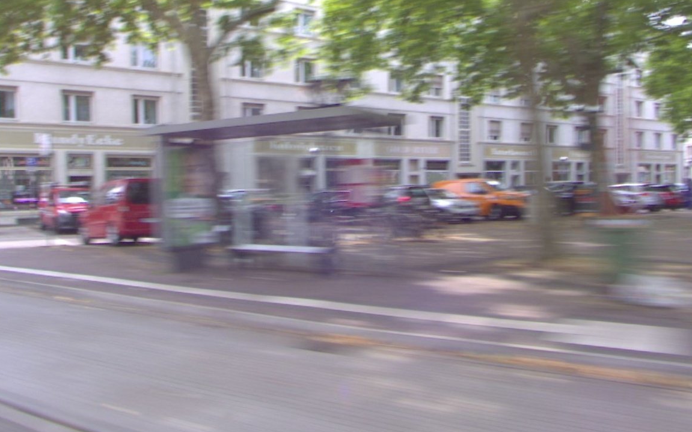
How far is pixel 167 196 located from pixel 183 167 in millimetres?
644

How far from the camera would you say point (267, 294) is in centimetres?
830

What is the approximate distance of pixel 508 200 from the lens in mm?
24235

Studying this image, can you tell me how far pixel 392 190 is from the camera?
30.3 feet

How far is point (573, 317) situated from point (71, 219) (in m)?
21.7

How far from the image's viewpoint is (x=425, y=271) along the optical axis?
33.6 ft

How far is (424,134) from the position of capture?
4362 cm

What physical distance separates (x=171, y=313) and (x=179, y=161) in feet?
11.2

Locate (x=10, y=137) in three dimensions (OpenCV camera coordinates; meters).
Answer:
(-16.25, -3.62, 27.69)

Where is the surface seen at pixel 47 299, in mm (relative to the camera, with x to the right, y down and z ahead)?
(-4593, 1236, 8878)

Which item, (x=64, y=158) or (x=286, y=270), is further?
(x=64, y=158)

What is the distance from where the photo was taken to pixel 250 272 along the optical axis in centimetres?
1027

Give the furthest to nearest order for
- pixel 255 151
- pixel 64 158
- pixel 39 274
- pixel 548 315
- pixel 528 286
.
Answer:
pixel 255 151 > pixel 64 158 > pixel 39 274 > pixel 528 286 > pixel 548 315

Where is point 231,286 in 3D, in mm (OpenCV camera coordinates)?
(-1759, 1039, 8969)

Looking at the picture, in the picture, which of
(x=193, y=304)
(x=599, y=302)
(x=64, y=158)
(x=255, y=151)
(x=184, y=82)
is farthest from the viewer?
(x=255, y=151)

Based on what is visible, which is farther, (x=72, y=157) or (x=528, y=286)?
(x=72, y=157)

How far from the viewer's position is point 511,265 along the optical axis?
10036 mm

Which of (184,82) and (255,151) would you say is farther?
(255,151)

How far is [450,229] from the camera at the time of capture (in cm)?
2090

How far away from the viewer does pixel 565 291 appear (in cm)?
804

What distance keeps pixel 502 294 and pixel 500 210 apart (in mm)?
16767

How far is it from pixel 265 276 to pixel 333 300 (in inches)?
97.7

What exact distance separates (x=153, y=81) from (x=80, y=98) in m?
3.91
